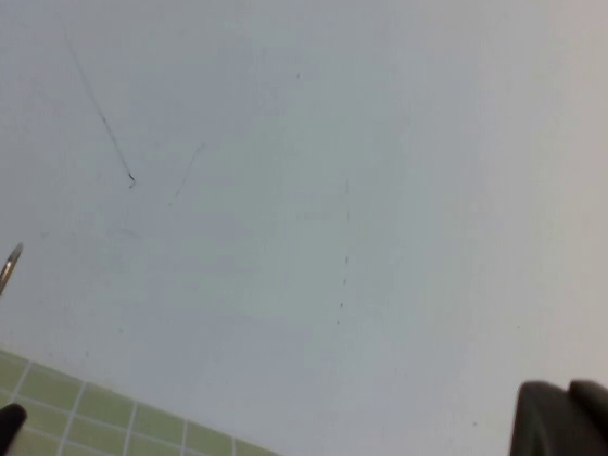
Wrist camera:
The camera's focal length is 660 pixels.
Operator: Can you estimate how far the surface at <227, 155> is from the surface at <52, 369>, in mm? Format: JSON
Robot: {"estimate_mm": 250}
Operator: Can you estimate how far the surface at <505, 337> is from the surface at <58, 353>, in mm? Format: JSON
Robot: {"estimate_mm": 417}
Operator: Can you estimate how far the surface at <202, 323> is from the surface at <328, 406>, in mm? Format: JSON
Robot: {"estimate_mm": 149}
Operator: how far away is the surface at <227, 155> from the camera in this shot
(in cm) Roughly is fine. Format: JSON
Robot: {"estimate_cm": 56}
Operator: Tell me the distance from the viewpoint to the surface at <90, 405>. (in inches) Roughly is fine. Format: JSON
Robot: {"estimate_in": 22}
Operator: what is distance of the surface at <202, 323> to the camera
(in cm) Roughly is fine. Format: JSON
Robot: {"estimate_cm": 60}
